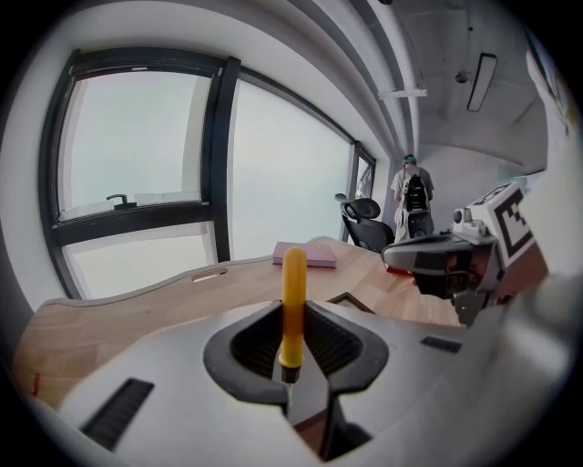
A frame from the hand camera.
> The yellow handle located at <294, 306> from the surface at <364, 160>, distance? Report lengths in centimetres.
264.9 centimetres
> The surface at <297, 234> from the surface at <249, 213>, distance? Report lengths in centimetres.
54.4 centimetres
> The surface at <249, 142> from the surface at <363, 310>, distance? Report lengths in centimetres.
96.9 centimetres
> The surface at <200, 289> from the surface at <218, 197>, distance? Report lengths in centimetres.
47.1 centimetres
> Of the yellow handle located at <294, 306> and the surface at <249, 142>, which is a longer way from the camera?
the surface at <249, 142>
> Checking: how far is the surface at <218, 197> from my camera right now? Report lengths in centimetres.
63.5 centimetres
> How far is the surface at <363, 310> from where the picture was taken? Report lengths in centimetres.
19.1 centimetres
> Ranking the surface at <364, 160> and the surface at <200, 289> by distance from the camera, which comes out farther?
the surface at <364, 160>
